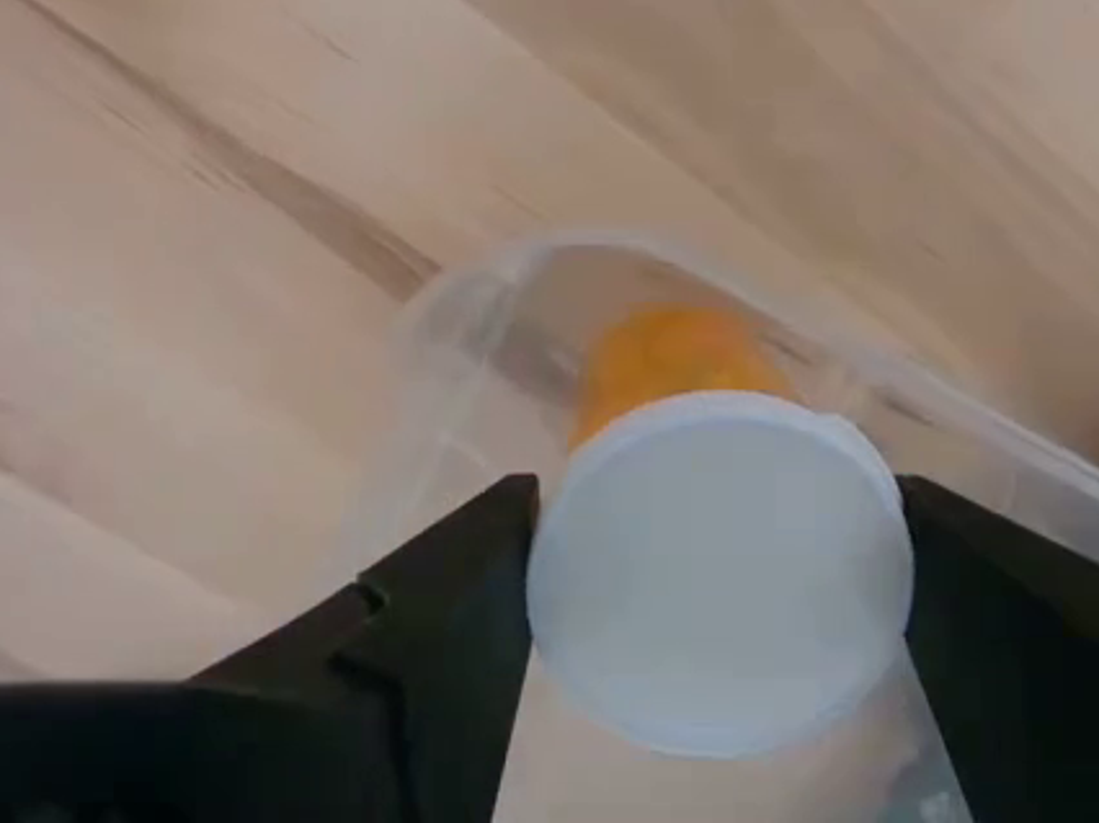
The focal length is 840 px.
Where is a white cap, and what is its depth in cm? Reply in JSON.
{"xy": [721, 561], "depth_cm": 9.0}
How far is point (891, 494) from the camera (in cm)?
9.0
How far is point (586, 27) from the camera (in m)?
0.15
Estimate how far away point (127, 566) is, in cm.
18.8
